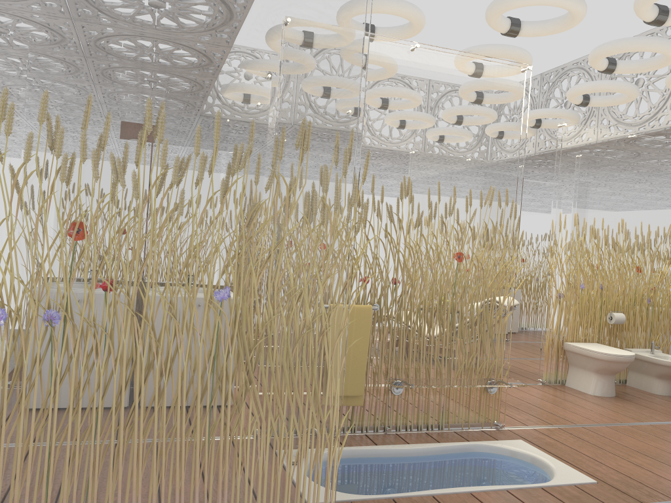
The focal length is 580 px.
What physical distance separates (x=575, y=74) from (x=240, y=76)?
23.0ft

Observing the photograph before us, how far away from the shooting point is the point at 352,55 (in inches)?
94.0

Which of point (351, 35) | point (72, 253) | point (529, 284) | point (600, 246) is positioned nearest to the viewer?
point (72, 253)

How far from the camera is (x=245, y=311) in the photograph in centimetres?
228

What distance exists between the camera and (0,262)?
2.01m

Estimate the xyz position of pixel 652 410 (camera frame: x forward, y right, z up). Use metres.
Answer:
(5.06, 2.76, -1.38)

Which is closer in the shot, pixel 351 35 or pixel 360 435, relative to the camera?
pixel 351 35

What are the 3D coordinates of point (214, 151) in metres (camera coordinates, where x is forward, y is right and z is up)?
(2.23, -0.46, 0.38)

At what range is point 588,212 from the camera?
5.85 meters

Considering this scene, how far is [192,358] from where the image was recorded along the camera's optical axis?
2226 mm

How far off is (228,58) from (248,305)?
37.7 inches

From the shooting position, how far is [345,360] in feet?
7.93

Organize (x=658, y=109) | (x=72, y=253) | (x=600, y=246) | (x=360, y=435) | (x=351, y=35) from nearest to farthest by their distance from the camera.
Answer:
(x=72, y=253) → (x=351, y=35) → (x=360, y=435) → (x=600, y=246) → (x=658, y=109)

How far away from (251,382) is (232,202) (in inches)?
28.2

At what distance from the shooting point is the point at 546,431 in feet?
13.8

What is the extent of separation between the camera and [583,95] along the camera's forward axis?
21.1 ft

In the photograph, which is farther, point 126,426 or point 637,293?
point 637,293

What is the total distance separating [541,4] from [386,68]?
124 cm

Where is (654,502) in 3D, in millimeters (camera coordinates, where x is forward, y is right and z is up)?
(3055, 1676, -1321)

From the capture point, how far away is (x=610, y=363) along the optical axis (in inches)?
210

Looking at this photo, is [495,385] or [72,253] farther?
[495,385]

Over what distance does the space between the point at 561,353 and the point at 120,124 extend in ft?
16.4

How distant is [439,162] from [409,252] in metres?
0.64
